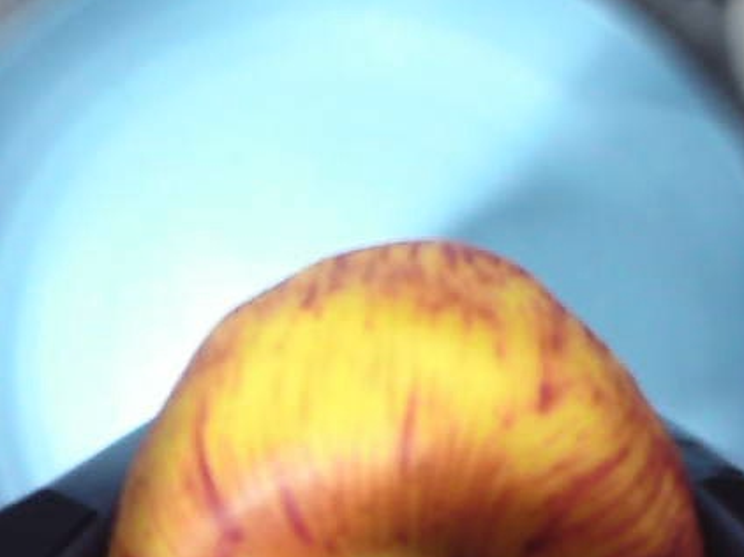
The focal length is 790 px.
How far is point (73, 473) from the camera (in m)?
0.109
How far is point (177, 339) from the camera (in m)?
0.186
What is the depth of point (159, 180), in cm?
18.6
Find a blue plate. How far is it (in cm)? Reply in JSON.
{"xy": [235, 194], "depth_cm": 18.5}
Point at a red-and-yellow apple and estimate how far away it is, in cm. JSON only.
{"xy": [411, 371], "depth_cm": 8.2}
